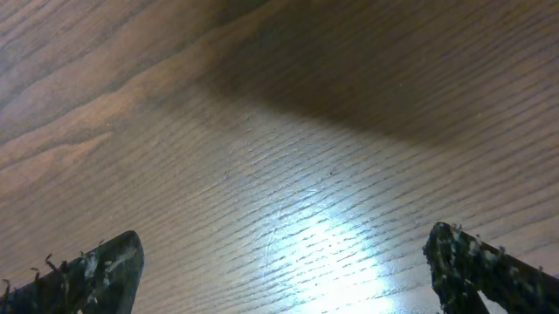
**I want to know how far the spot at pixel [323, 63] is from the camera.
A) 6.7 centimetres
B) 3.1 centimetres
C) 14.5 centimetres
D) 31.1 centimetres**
C

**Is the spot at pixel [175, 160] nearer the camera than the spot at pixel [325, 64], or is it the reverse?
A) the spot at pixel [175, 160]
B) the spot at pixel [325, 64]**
B

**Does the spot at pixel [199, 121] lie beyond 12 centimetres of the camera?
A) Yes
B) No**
A

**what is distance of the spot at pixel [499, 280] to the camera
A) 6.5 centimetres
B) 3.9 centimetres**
A

